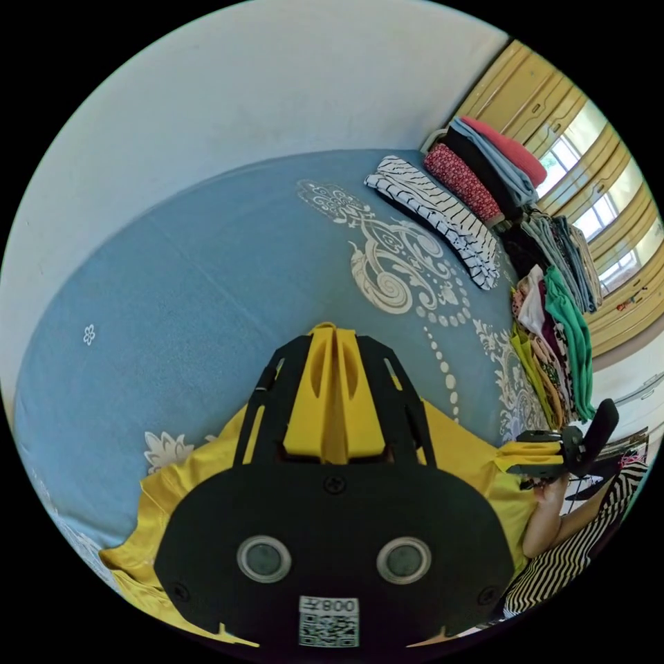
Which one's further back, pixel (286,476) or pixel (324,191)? pixel (324,191)
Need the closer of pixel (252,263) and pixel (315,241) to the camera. pixel (252,263)
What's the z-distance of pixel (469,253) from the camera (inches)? 15.8
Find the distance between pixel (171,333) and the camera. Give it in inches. 7.3
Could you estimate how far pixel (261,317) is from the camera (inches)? 9.1
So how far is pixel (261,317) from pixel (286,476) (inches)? 8.3
